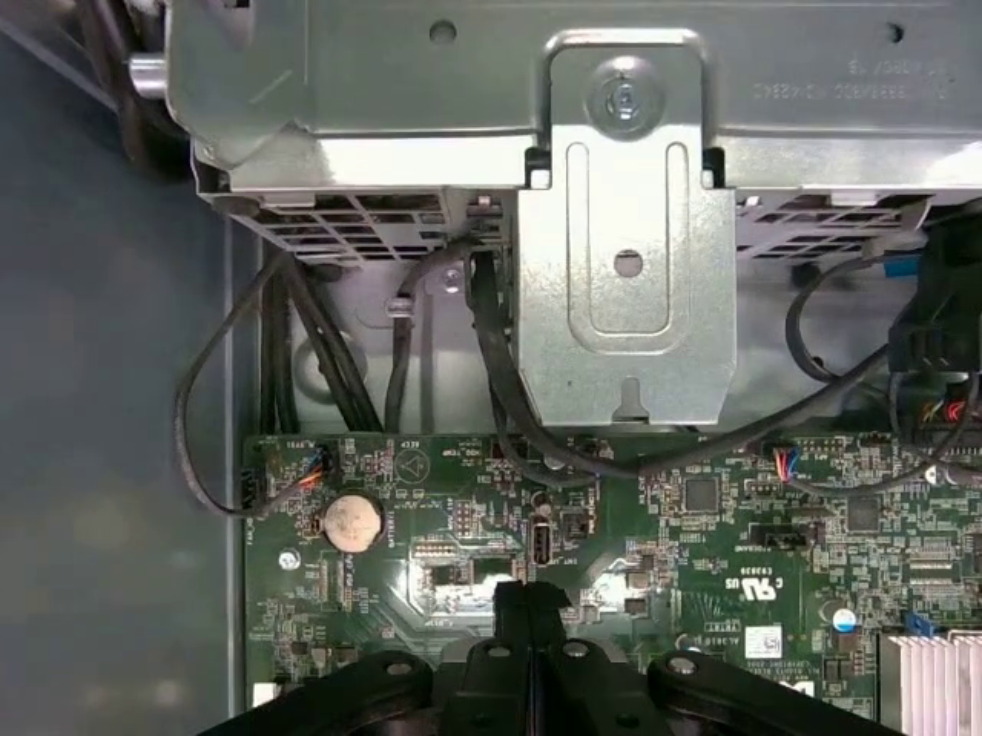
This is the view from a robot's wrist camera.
- Is the breadth of the coin battery smaller than 0.4 inches?
- nope
- which one is more distant the coin battery or the metal drive cage
- the coin battery
- how far apart the coin battery seen at (350, 523) and the metal drive cage seen at (622, 230)
Use inches.
- Around 5.3 inches.
